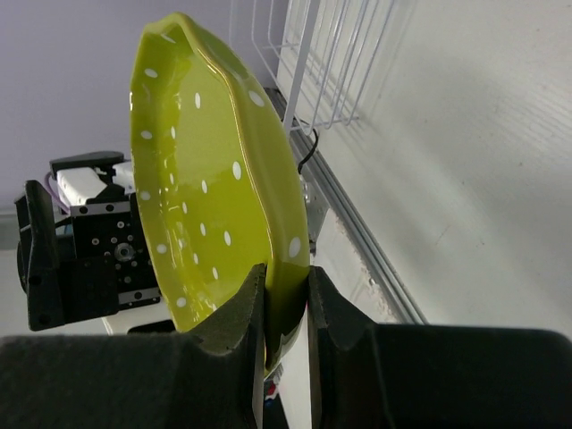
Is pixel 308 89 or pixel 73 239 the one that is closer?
pixel 73 239

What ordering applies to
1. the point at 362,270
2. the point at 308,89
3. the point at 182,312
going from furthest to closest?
the point at 308,89
the point at 362,270
the point at 182,312

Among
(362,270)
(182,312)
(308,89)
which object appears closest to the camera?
(182,312)

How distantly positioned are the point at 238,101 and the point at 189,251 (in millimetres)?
155

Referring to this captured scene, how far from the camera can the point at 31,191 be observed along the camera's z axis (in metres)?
0.226

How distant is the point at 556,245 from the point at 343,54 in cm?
35.2

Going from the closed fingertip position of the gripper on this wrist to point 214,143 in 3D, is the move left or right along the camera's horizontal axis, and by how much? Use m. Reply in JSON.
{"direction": "left", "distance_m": 0.041}

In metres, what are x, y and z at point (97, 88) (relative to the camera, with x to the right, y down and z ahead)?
(-0.373, -0.250, 0.674)

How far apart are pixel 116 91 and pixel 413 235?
0.630 metres

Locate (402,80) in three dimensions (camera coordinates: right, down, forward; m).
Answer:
(0.119, -0.144, 0.371)

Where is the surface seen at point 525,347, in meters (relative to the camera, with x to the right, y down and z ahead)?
(0.022, 0.012, 0.033)

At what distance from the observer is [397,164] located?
1.280ft

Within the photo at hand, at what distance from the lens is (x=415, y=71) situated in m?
0.353

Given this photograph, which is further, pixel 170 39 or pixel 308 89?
pixel 308 89

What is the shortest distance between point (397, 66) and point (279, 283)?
0.335 meters

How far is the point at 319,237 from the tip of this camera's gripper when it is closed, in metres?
0.443

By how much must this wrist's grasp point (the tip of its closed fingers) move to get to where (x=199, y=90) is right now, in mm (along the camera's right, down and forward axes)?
(-49, -94, 47)

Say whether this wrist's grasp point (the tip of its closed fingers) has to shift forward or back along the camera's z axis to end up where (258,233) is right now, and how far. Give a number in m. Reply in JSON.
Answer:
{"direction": "forward", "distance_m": 0.031}

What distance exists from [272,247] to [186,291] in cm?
14.9

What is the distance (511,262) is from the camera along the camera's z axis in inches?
10.65

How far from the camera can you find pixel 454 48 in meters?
0.304

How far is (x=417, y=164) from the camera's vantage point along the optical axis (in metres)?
0.359

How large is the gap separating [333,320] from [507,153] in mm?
250

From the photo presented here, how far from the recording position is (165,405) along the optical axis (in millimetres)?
33

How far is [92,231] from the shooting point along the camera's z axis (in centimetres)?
29.0

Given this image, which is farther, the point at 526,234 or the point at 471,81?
the point at 471,81

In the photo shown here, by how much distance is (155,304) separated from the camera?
12.14 inches
